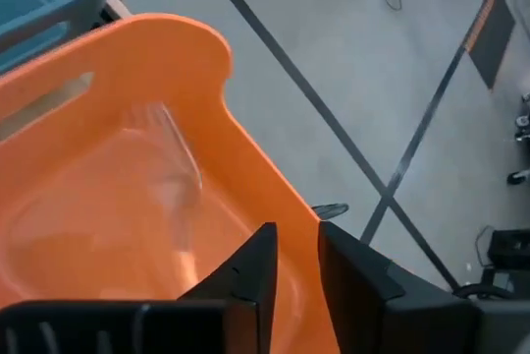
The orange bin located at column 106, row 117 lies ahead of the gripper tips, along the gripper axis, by 11.8 centimeters.
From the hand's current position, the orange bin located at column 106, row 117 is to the left.
